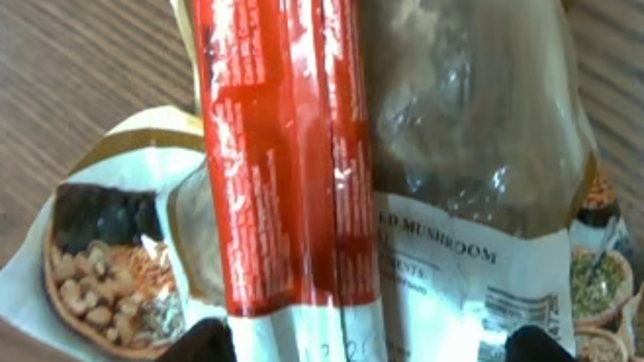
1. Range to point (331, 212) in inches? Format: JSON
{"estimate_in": 4.4}
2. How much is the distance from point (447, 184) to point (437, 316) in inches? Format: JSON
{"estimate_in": 1.0}
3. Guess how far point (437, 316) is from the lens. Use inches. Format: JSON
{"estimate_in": 4.7}
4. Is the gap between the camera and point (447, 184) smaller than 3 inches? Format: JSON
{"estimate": false}
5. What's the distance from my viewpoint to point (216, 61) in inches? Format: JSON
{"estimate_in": 4.2}
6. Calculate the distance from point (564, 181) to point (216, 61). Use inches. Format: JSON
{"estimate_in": 2.5}
